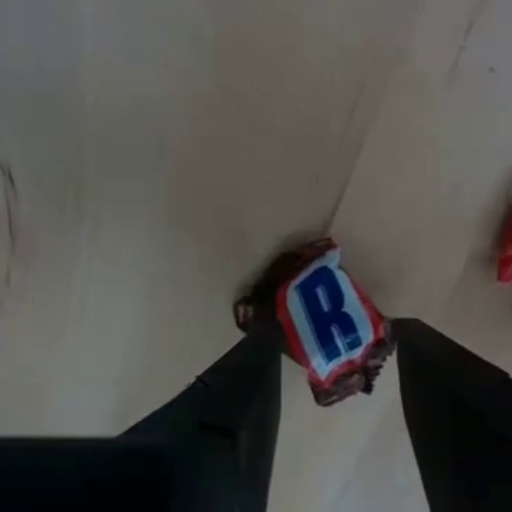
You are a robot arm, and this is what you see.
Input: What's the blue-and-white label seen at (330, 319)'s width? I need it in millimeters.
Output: Approximately 18 mm
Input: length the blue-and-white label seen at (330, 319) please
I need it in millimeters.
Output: Approximately 27 mm
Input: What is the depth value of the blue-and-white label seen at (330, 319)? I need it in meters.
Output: Approximately 0.121 m
